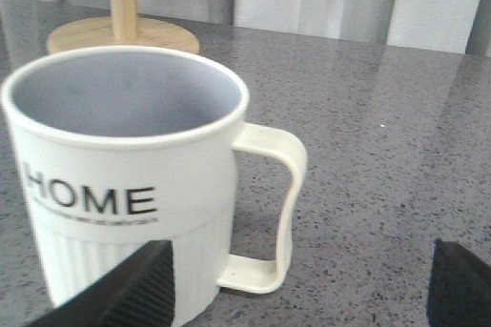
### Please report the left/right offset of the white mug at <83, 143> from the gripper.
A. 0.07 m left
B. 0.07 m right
A

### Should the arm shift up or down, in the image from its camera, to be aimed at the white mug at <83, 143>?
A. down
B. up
B

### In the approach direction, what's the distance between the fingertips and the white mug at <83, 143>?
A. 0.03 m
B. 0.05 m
A

